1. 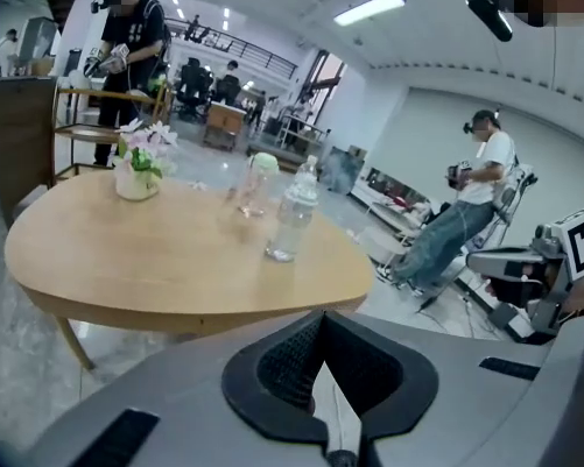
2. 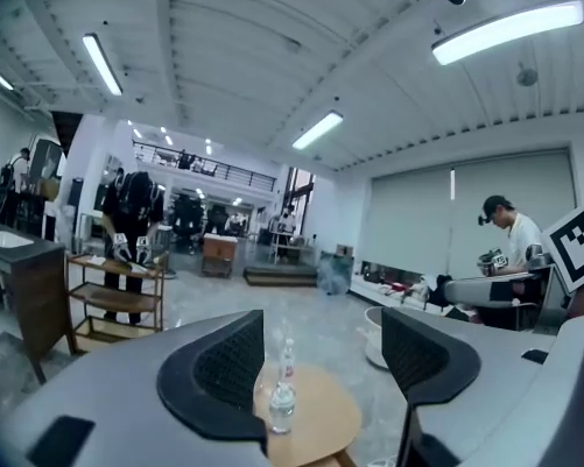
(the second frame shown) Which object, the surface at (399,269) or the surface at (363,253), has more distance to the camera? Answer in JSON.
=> {"answer": "surface at (363,253)"}
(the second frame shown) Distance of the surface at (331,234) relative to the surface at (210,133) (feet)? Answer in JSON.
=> {"answer_ft": 11.4}
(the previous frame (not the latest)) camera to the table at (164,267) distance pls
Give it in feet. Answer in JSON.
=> {"answer_ft": 0.9}
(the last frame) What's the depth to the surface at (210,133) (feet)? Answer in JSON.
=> {"answer_ft": 10.3}
